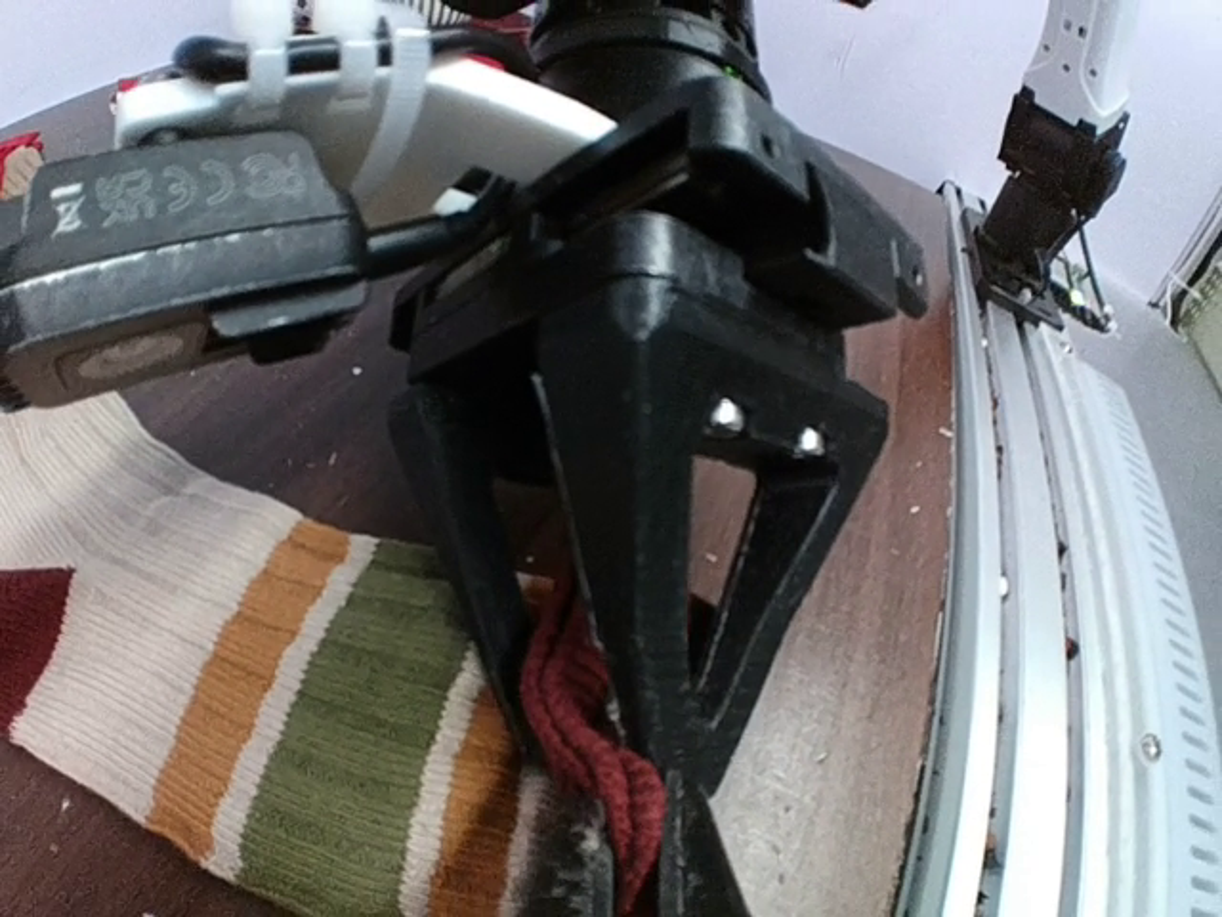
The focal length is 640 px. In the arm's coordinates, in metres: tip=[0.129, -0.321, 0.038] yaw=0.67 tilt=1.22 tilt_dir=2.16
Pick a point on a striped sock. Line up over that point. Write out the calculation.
Striped sock: pixel (256, 677)
Where the gripper would land: (601, 845)
Gap right in the picture ≈ -0.074 m
Gap up in the picture ≈ 0.021 m
Picture right, in the arm's axes = (cos(yaw), sin(yaw)) = (cos(0.67), sin(0.67)) = (0.784, 0.621)
Picture up, in the arm's axes = (-sin(yaw), cos(yaw)) = (-0.621, 0.784)
Move = gap right · picture right + gap up · picture up = -0.074 · (0.784, 0.621) + 0.021 · (-0.621, 0.784) = (-0.071, -0.029) m
Target = tip + move = (0.129, -0.321) + (-0.071, -0.029) = (0.058, -0.350) m
Distance to move = √((-0.071)² + (-0.029)²) = 0.077 m
Lined up before moving (within 0.02 m)? 0.077 ≥ 0.02, so no
